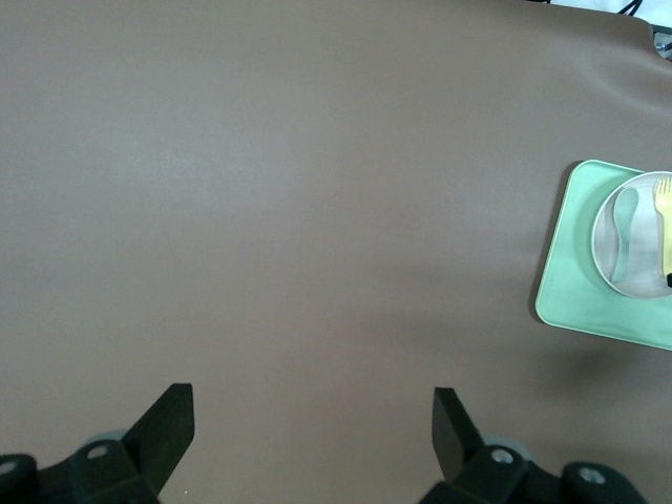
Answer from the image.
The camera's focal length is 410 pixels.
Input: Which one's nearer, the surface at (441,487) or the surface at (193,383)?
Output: The surface at (441,487)
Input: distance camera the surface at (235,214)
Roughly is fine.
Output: 62 cm
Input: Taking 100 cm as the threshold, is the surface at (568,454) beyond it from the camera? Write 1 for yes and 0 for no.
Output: 0
